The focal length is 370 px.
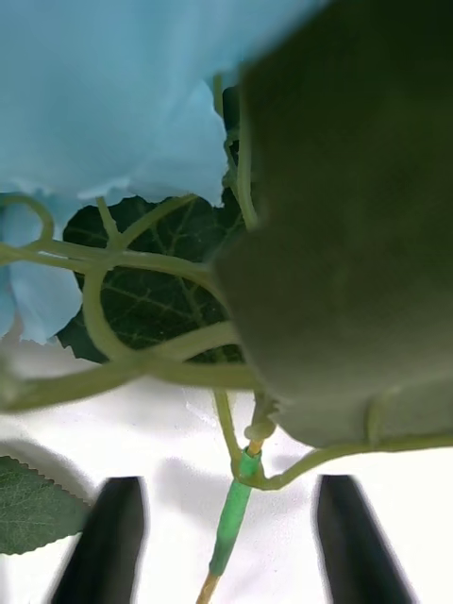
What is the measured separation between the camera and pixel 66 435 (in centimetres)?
11.6

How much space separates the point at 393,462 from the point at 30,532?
0.371 feet

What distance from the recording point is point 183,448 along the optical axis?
113 millimetres

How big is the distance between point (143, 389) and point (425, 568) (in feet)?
0.356

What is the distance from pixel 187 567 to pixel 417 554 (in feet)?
0.256

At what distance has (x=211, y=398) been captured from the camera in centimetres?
10.5

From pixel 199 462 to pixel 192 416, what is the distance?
17 mm

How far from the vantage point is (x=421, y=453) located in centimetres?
10.3

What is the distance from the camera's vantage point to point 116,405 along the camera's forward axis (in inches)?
4.31

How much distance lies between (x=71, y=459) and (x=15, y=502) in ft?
0.062

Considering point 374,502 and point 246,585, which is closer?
point 374,502

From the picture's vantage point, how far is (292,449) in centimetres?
10.9

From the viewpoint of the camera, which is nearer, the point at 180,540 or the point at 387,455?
the point at 387,455

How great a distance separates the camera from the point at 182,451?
0.371ft

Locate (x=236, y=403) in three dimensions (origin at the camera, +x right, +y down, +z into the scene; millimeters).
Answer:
(4, 28, 105)

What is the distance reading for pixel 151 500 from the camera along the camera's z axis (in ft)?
0.401

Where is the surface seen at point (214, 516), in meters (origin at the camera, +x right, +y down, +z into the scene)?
(-0.002, 0.071, 0.122)

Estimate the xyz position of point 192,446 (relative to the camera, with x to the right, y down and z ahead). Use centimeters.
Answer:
(-0.9, 4.3, 11.2)

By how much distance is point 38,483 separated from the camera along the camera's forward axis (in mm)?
114

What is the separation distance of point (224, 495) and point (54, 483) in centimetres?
5.4
